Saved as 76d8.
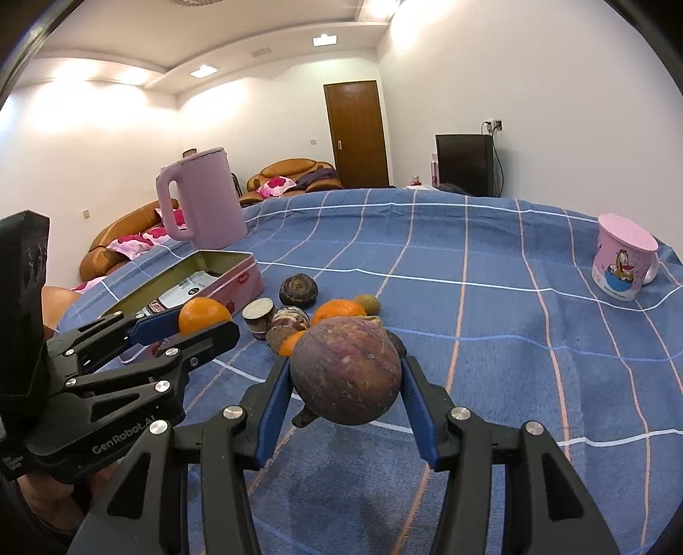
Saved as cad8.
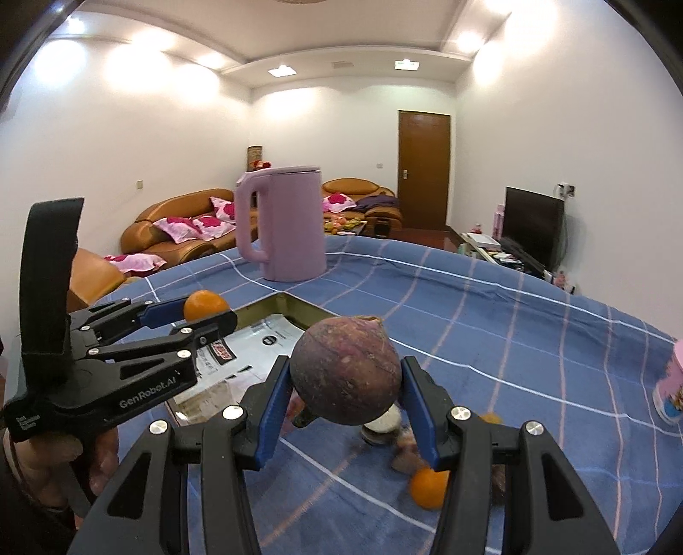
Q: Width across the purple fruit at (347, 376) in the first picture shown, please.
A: 4.5 cm
